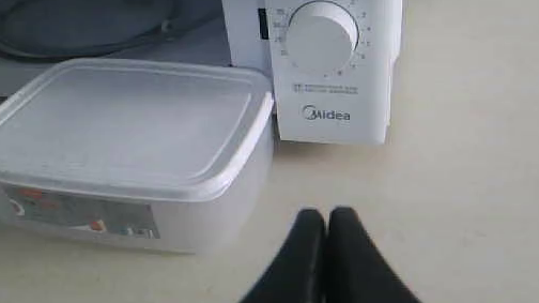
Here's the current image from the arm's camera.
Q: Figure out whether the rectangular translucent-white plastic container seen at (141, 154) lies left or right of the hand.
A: Left.
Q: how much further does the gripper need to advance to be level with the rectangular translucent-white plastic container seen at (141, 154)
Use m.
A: 0.198 meters.
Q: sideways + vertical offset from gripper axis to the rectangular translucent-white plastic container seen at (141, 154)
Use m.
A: 0.115 meters to the left / 0.072 meters down.
